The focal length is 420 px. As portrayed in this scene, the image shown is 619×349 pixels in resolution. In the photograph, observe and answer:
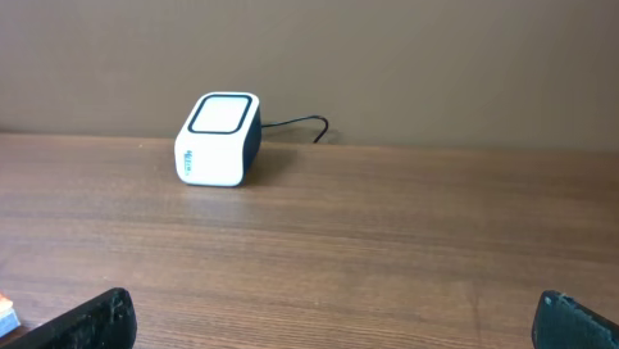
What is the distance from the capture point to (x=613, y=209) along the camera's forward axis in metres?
0.44

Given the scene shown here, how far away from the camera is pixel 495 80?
1.800 ft

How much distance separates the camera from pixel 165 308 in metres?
0.35

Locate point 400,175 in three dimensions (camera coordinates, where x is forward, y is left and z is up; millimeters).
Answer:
(533, -118, -1)

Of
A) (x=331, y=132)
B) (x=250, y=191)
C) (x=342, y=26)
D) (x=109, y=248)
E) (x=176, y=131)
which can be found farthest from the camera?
(x=176, y=131)

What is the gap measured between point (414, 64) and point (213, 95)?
282 millimetres

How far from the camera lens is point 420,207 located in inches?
18.37

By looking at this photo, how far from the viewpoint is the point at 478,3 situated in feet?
1.67

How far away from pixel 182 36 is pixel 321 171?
0.944 feet

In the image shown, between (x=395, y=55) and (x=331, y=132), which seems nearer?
(x=395, y=55)

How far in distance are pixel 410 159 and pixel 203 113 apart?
0.945 feet

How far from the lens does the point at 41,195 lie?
1.753 feet

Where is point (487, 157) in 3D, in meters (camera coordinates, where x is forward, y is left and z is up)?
(0.565, -0.249, 0.024)

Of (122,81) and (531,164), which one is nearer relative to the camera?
(531,164)

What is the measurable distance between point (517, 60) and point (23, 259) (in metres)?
0.61

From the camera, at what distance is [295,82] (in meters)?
0.61

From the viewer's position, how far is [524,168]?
533 mm

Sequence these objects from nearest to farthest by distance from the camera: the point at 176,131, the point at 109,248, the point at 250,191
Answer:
the point at 109,248
the point at 250,191
the point at 176,131

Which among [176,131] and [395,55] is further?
[176,131]

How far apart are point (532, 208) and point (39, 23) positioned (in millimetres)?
743

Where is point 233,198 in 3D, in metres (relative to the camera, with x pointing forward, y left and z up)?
(0.506, 0.089, -0.028)

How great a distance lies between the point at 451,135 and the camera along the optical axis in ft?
1.97

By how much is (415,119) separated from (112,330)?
55.8 cm
